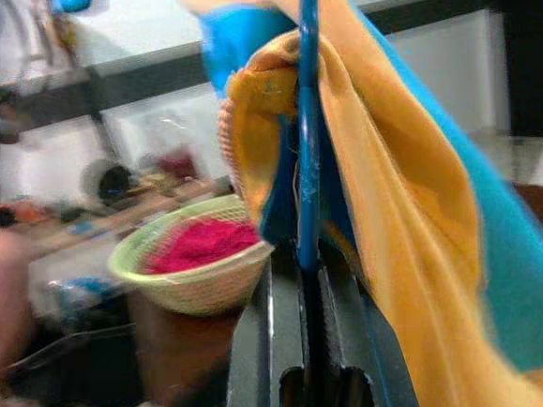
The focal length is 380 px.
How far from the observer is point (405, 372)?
0.066 metres

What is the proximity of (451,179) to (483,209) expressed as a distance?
2.0cm

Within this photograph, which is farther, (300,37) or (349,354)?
(300,37)

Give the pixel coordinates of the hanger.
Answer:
(309, 120)

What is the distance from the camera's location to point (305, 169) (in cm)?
9.2

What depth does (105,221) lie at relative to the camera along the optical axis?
1.101 m

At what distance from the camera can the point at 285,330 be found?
0.070 m

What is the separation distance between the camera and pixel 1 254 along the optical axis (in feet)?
2.760

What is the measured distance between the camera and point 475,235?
4.81 inches

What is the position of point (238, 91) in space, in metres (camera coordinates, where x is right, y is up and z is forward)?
(-0.009, 0.031, 0.105)

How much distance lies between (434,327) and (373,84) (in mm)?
73

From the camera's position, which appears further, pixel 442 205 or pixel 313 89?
pixel 442 205

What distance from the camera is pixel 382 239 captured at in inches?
3.79

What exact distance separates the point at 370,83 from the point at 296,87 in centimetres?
3.0

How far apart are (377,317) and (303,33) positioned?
0.229ft

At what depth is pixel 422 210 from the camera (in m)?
0.127

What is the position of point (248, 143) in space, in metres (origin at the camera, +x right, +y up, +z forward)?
(-0.007, 0.018, 0.113)
